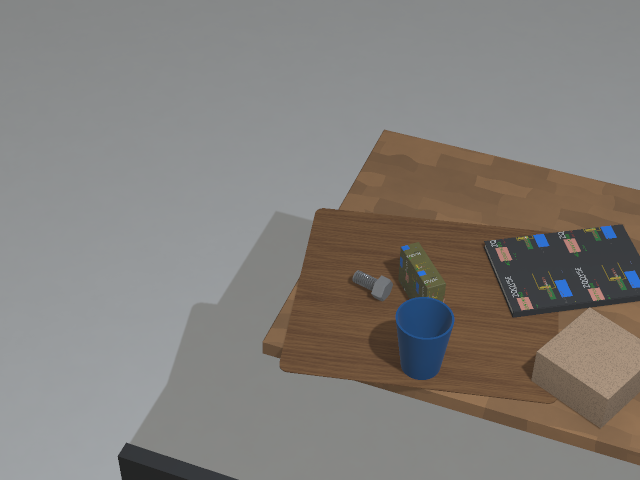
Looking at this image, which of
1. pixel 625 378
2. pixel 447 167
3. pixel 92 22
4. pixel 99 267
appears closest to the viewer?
pixel 625 378

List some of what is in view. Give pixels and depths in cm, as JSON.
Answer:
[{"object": "cup", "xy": [423, 324], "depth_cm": 165.5}, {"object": "bolt", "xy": [374, 284], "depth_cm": 174.2}]

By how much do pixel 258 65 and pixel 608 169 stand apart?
103.5cm

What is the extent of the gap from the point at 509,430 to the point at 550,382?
89.7cm

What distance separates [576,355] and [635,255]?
0.933ft

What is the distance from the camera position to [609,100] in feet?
10.944

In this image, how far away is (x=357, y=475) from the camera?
94.53 inches

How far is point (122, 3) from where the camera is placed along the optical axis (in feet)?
12.119

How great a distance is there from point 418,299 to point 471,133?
5.439 feet

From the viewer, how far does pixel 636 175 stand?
309.6 cm

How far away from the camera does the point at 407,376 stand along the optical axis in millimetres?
1651

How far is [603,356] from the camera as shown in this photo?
1.598 meters

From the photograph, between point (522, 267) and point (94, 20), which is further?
point (94, 20)

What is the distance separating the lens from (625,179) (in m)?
3.084

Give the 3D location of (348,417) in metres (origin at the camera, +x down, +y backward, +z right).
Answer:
(0.371, -2.509, 0.060)

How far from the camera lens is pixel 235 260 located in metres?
2.856

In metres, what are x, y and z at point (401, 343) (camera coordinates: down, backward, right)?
(0.139, -1.611, 0.109)

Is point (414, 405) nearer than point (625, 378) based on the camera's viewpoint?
No
